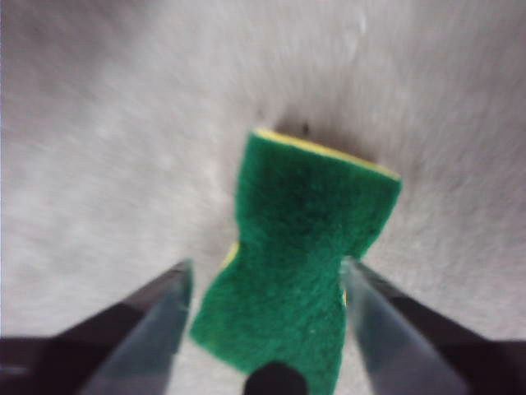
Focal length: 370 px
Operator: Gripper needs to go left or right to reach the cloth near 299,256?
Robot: Right.
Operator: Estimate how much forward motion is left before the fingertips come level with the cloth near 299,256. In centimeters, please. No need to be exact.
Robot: Approx. 2cm.
